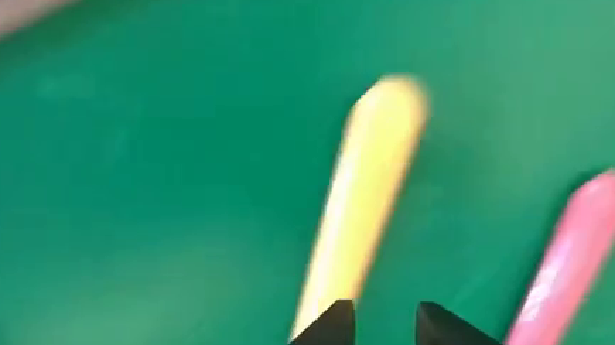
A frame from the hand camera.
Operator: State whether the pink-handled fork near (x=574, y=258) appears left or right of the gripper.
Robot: Right, judging by the image.
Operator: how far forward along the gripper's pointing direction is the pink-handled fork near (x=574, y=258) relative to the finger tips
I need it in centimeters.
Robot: About 6.5 cm, forward only.
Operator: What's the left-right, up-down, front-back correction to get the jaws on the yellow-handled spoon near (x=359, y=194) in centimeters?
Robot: 0.5 cm left, 1.5 cm up and 6.3 cm forward to reach the yellow-handled spoon near (x=359, y=194).
